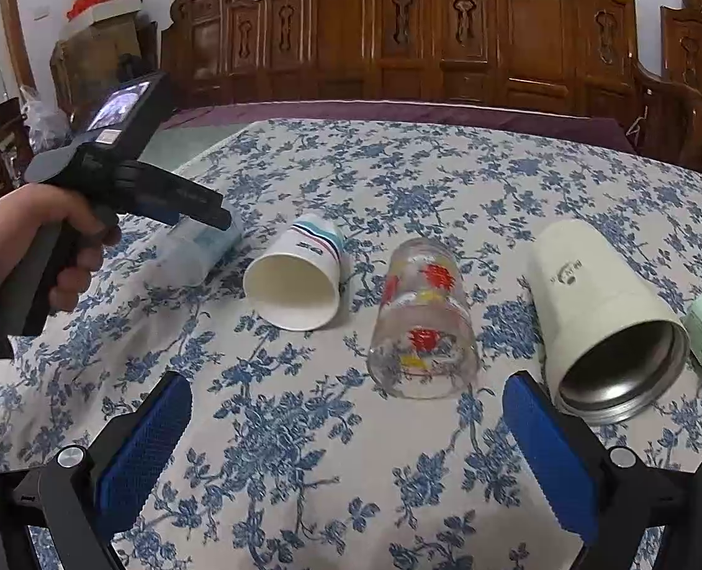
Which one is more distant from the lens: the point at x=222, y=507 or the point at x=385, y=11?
point at x=385, y=11
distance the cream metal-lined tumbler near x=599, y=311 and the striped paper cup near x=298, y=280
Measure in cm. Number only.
20.2
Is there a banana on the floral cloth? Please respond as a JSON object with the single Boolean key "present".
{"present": false}
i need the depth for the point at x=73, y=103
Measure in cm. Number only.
136.7
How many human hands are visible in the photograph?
One hand
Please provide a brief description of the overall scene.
Several cups and a tumbler lie on their sides on a surface covered with a blue-and-white floral cloth. A hand on the left holds a dark handheld device with a small screen, and two blue-padded gripper fingers are visible at the bottom. Carved brown wooden furniture stands in the background.
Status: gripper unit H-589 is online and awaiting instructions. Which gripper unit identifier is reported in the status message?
The reported gripper unit identifier is H-589.
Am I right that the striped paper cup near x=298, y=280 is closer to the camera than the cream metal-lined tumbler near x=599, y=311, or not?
no
